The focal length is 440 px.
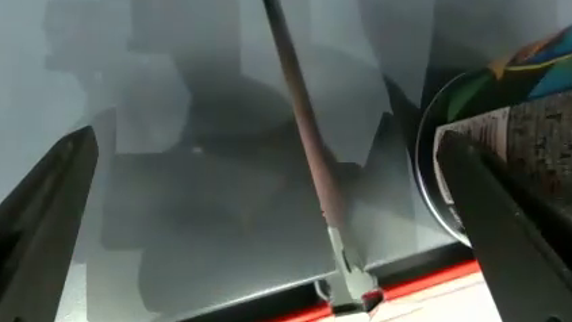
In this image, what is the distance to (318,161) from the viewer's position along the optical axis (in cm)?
15.4

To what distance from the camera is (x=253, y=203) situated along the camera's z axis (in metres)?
0.15

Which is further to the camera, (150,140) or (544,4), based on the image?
(544,4)

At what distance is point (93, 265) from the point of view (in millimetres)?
135

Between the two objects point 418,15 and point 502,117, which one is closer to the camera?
point 502,117

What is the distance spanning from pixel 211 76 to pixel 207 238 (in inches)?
2.16

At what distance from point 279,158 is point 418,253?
5.8 cm

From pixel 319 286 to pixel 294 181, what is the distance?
0.117 ft

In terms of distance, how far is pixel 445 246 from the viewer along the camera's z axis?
0.520ft

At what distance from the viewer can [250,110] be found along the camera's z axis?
151 mm

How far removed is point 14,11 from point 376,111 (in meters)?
0.13

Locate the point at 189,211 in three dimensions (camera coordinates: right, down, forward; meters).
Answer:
(-0.032, 0.017, 0.143)

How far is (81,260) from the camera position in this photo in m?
0.14

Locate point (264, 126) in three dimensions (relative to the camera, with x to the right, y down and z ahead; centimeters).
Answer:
(-0.8, -1.1, 15.1)

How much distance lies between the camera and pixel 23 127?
0.447ft

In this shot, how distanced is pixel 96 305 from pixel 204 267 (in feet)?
0.12

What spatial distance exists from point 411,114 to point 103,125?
10.6 centimetres

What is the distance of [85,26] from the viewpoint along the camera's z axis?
5.66 inches

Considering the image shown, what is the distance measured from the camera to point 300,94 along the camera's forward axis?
0.15m

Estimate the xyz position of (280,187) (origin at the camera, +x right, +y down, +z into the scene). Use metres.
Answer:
(-0.002, 0.009, 0.150)
